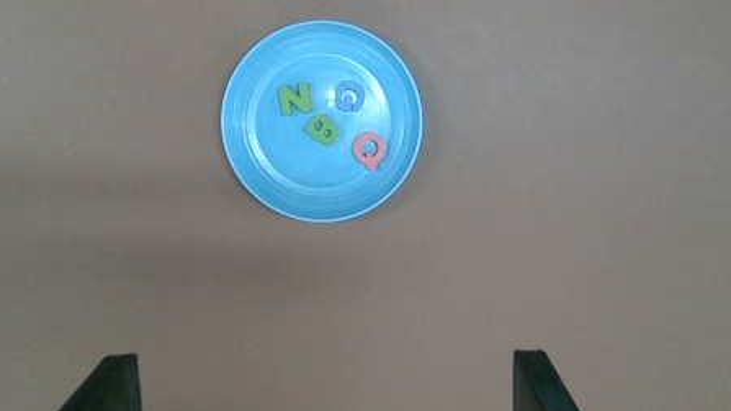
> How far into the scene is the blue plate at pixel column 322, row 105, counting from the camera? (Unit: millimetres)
642 mm
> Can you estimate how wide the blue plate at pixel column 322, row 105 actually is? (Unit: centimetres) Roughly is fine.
20 cm
